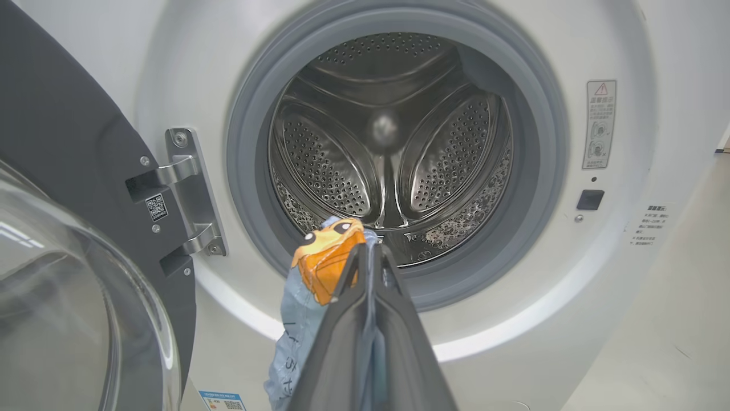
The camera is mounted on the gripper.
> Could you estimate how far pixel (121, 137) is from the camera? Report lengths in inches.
7.2 in
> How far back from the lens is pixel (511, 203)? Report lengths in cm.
29.5 cm
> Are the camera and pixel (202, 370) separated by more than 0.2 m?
yes
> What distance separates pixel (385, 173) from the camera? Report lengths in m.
0.589 m
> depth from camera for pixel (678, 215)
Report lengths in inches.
10.1 in
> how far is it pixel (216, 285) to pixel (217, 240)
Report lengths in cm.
5.8 cm
